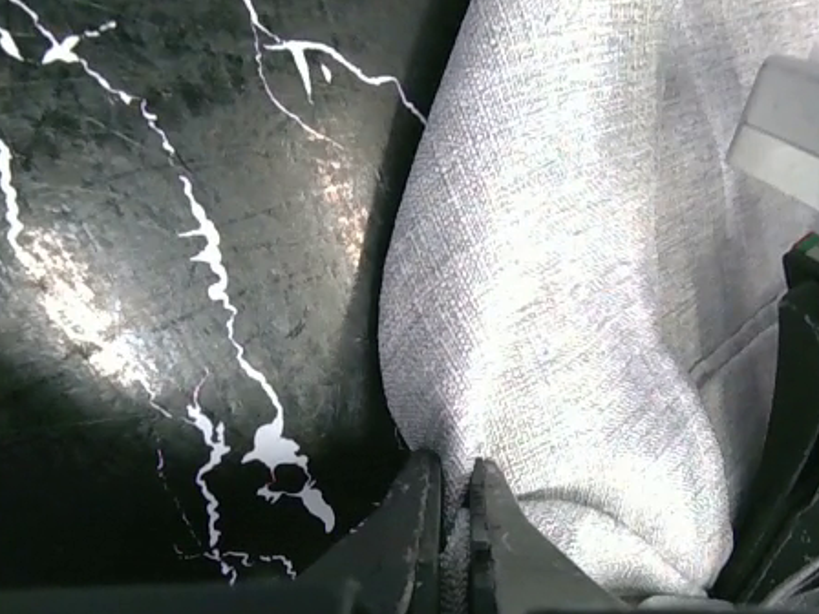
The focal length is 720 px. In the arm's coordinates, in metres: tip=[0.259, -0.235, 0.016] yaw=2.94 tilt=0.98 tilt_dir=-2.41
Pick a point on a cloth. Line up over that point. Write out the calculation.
Cloth: at (582, 293)
Going straight down, the gripper lands at: (463, 475)
Gap right in the image ≈ 0.034 m
Gap up in the image ≈ 0.039 m
Image right, in the arm's axes = (cos(yaw), sin(yaw)) = (cos(2.94), sin(2.94)) = (-0.980, 0.200)
Image up, in the arm's axes = (-sin(yaw), cos(yaw)) = (-0.200, -0.980)
Move = gap right × image right + gap up × image up = 0.034 × (-0.980, 0.200) + 0.039 × (-0.200, -0.980) = (-0.041, -0.031) m
Goal = tip + move = (0.259, -0.235) + (-0.041, -0.031) = (0.218, -0.266) m
Length of the move = √((-0.041)² + (-0.031)²) = 0.051 m
Lined up before moving (within 0.02 m)? 0.051 ≥ 0.02, so no
